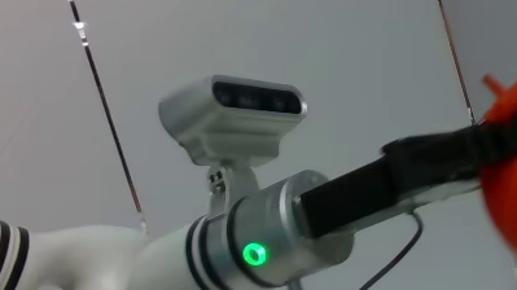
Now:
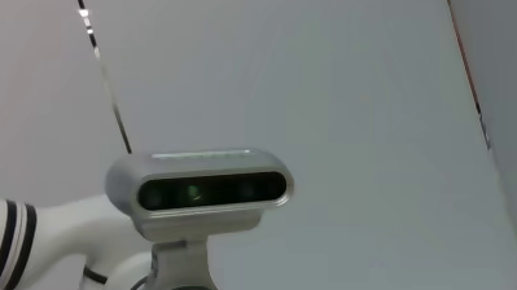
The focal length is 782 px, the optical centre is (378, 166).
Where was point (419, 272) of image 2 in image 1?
[414, 277]
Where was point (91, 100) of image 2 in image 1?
[85, 106]
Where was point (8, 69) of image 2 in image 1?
[1, 75]
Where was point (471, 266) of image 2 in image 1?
[465, 271]
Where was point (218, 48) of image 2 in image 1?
[212, 54]
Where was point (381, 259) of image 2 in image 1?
[376, 265]
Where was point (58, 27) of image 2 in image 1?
[52, 34]
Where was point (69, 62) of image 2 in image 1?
[62, 69]
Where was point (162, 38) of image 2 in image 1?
[156, 44]
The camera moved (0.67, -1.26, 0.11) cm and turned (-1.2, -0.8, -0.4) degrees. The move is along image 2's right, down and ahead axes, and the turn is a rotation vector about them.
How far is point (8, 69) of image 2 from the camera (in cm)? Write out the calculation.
Same point in image 1: (1, 75)
Lens distortion: too large to triangulate
Estimated depth ≈ 81.0 cm
